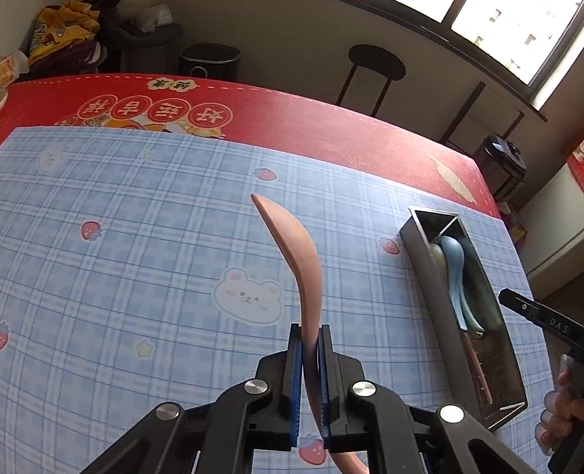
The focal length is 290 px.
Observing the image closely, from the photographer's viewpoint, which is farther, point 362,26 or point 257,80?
point 257,80

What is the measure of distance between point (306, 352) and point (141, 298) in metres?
0.189

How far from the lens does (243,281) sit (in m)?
0.266

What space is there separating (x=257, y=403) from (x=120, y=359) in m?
0.190

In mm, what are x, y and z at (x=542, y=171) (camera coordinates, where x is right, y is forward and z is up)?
(1628, 1312, 478)

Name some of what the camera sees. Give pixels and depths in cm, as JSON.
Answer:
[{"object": "stool", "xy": [378, 61], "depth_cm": 96.1}, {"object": "red cloth", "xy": [291, 106], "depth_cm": 48.9}, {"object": "blue plaid mat", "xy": [123, 237], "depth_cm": 25.8}]

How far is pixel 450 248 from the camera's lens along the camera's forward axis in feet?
1.087

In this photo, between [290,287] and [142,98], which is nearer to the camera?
[290,287]

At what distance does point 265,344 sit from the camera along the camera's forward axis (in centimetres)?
23.5

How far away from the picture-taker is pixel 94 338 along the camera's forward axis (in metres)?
0.195

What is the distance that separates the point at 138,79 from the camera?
0.449 m

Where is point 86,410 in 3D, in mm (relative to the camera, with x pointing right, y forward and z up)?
(-171, 156, -136)

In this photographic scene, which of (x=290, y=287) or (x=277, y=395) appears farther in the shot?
(x=290, y=287)

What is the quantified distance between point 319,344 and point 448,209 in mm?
423

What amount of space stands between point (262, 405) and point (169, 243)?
0.765ft

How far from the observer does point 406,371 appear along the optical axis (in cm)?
24.8

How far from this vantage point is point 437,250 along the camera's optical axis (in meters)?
0.333

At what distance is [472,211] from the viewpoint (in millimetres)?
452
